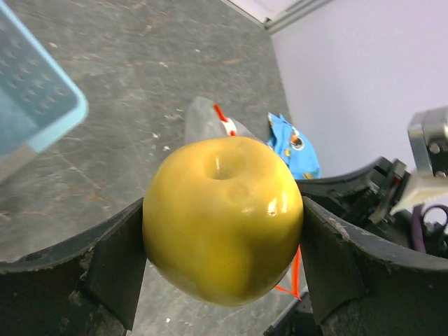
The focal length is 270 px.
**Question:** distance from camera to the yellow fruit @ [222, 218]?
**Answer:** Approximately 9.5 centimetres.

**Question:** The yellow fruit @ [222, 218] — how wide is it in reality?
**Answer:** Approximately 6.5 centimetres.

